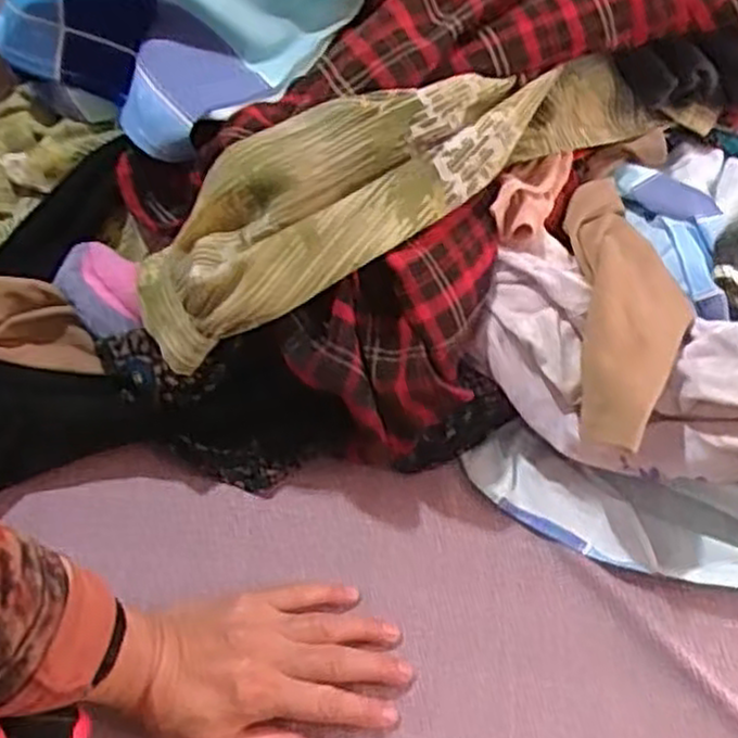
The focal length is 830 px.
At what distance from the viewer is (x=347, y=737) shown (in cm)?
49.7

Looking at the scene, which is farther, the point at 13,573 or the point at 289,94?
the point at 289,94

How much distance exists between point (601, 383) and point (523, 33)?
242mm

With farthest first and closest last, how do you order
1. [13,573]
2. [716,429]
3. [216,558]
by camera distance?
[216,558] → [716,429] → [13,573]

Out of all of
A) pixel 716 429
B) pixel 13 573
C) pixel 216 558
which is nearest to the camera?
pixel 13 573

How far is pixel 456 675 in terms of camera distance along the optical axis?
1.694 ft

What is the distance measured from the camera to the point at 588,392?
0.50 m

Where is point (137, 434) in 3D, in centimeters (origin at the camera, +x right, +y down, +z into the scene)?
(-16.3, 4.6, 58.6)

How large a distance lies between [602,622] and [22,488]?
15.90 inches

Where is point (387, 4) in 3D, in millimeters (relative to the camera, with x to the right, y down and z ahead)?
(13, -242, 544)

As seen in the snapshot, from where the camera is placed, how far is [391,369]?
0.53 m

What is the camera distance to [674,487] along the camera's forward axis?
1.742 feet

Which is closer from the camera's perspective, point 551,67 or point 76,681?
point 76,681

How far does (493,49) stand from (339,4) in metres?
0.12

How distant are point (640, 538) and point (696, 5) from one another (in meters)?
0.36

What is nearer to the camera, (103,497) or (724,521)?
(724,521)

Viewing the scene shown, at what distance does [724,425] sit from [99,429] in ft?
1.36

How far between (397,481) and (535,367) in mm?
127

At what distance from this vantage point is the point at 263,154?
49.7 centimetres

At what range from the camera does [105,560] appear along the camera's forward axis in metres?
0.56

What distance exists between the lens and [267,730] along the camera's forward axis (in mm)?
490

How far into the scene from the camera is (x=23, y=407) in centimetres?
57.6

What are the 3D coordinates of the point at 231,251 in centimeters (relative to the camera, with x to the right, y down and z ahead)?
(-8.5, -7.3, 50.9)
